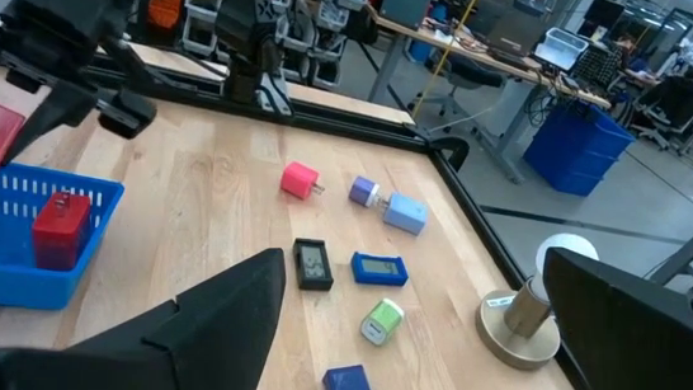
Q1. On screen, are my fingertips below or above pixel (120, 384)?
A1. Above

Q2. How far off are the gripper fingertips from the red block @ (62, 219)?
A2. 32.7 cm

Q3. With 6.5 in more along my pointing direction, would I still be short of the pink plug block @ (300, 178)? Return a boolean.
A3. True

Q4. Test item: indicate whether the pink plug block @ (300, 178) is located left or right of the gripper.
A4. Left

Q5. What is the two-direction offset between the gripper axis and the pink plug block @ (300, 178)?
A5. 10.8 cm to the left; 11.5 cm down

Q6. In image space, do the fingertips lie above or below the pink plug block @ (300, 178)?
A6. Below

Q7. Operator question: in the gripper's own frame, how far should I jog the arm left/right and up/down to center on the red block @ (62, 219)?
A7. 25.4 cm to the left; 7.5 cm down

